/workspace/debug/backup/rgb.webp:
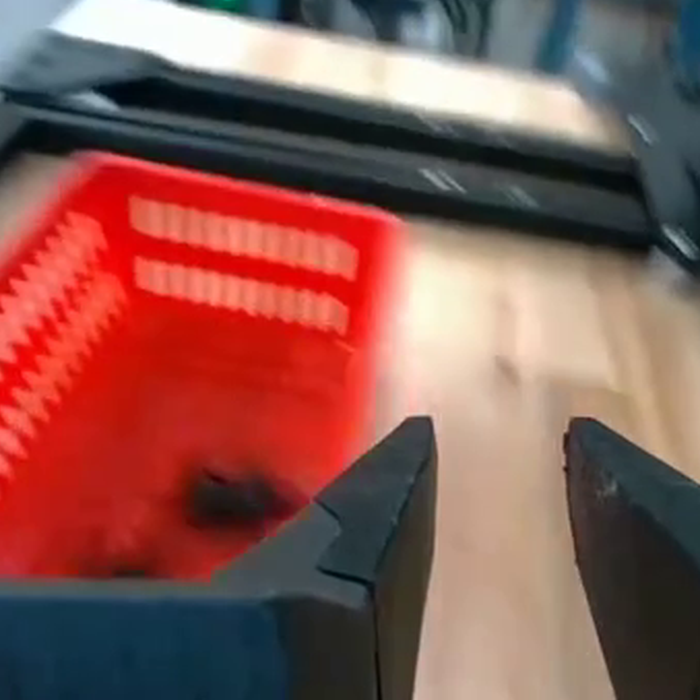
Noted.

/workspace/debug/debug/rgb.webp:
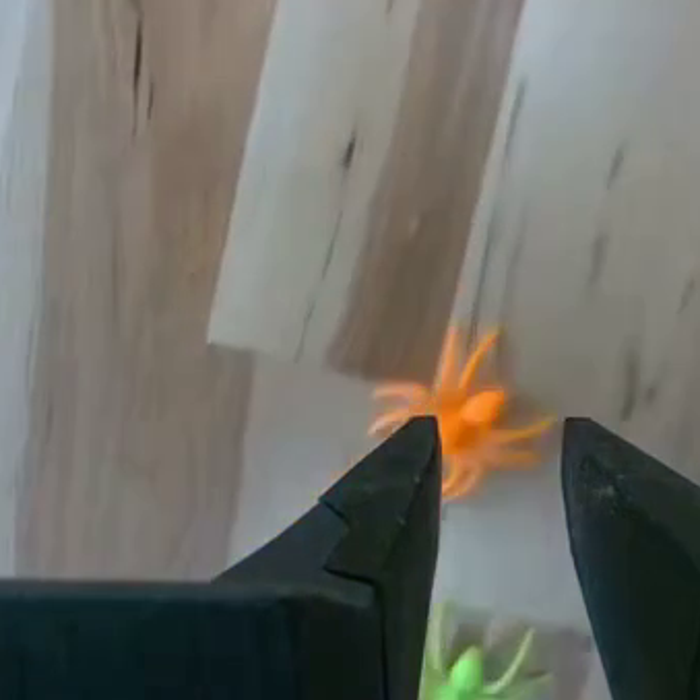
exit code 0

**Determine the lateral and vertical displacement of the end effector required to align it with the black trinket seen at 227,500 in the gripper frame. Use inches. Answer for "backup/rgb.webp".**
left by 3.0 inches, then down by 2.4 inches

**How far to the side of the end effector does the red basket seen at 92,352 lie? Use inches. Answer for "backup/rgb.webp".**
left by 5.3 inches

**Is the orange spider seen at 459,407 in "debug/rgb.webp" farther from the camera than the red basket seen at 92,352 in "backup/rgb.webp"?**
no

